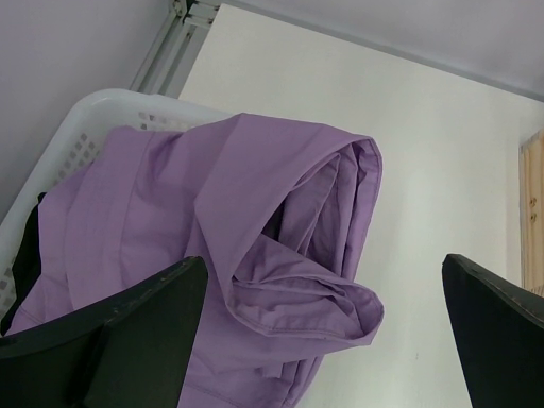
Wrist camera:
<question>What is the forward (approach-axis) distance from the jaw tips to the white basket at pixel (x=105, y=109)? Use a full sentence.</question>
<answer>The forward offset of the white basket at pixel (x=105, y=109) from the gripper's fingertips along the gripper's pointing direction is 0.250m.</answer>
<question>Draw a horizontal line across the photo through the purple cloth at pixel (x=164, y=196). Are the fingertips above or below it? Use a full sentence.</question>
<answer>The fingertips appear below the purple cloth at pixel (x=164, y=196) in the photo.</answer>
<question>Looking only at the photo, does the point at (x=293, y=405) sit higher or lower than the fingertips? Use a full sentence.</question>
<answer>The point at (x=293, y=405) is lower in the photo.</answer>
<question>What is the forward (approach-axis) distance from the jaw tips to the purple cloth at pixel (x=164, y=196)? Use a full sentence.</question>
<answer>The forward offset of the purple cloth at pixel (x=164, y=196) from the gripper's fingertips along the gripper's pointing direction is 0.132m.</answer>
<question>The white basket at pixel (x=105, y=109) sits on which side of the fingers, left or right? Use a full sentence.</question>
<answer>The white basket at pixel (x=105, y=109) is positioned to the gripper's left.</answer>
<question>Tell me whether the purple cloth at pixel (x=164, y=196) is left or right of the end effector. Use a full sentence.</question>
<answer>With respect to the fingers, the purple cloth at pixel (x=164, y=196) is located on the left.</answer>
